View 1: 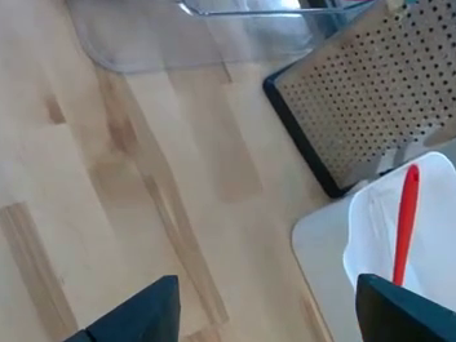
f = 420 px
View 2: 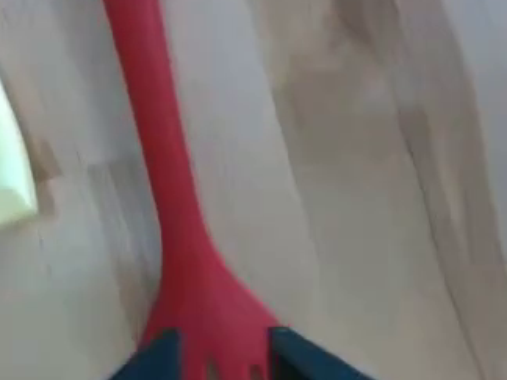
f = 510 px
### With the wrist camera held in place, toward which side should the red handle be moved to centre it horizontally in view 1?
Left.

